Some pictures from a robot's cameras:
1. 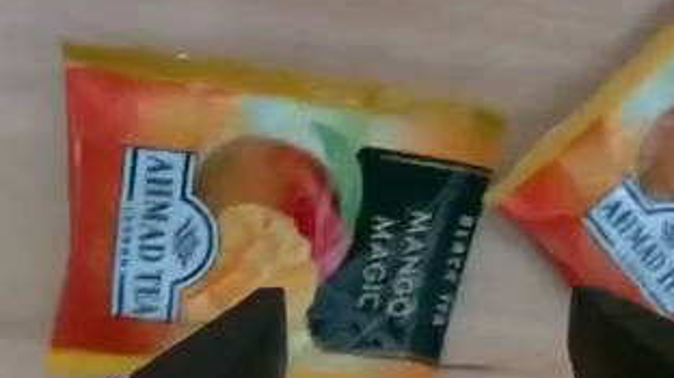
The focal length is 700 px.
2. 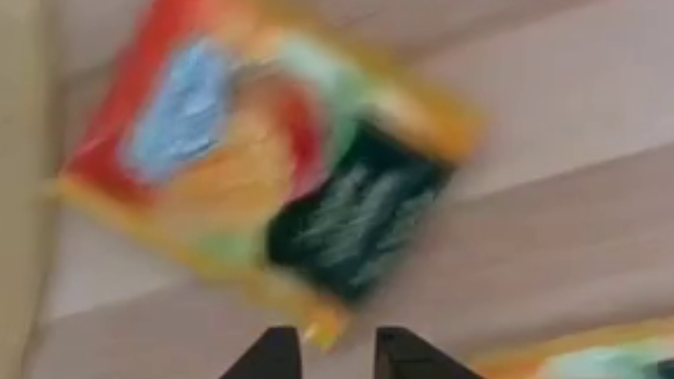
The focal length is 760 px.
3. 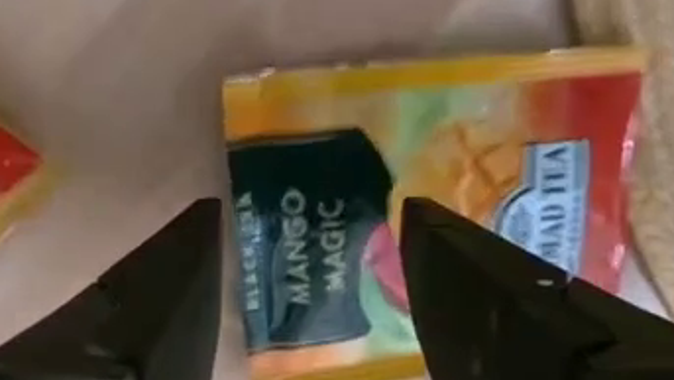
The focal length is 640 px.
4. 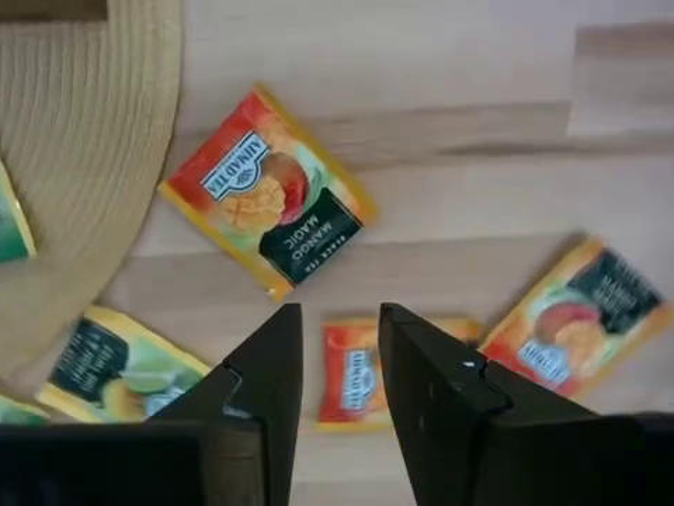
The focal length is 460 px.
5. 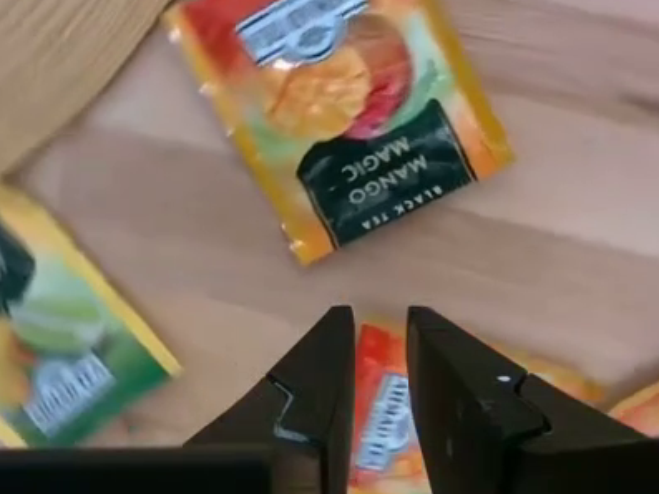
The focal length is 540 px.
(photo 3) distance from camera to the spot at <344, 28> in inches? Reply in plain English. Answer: The estimated depth of the spot at <344, 28> from the camera is 4.4 inches.
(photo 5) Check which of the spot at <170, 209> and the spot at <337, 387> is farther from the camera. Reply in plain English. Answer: Of the pair the spot at <170, 209> and the spot at <337, 387>, the one farther out is the spot at <170, 209>.
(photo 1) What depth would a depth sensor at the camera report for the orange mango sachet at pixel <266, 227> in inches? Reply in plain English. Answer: Along the camera's viewing axis, the orange mango sachet at pixel <266, 227> is 5.1 inches out.
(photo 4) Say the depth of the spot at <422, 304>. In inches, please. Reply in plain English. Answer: Looking through the camera, the spot at <422, 304> is about 8.8 inches away.
